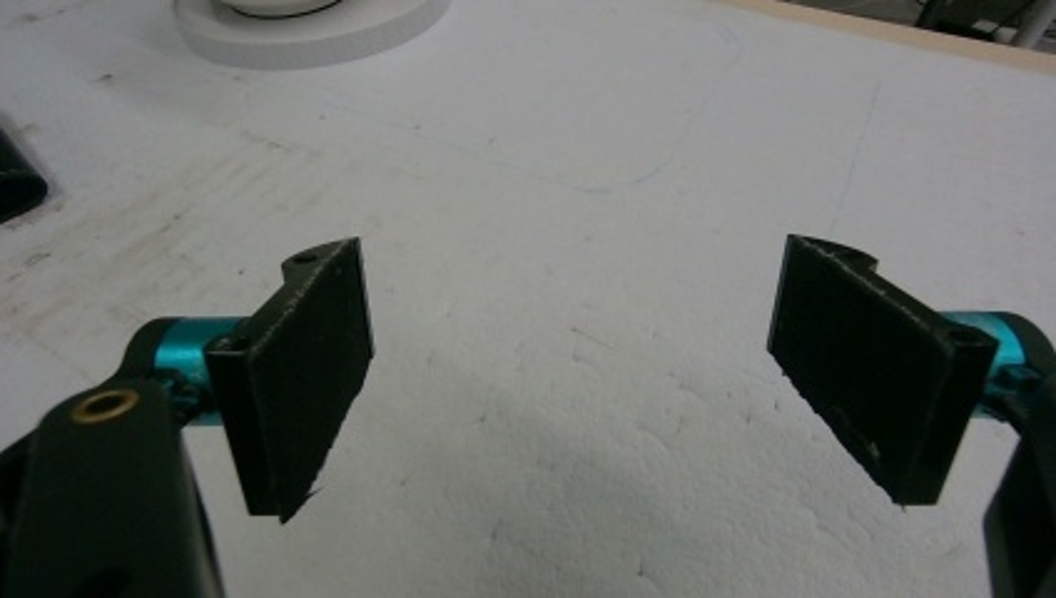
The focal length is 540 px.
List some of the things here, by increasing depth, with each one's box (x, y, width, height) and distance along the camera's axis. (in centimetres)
black object: [0, 239, 374, 359], 6.0 cm
black object: [770, 237, 226, 266], 8.9 cm
white round base: [174, 0, 277, 70], 29.3 cm

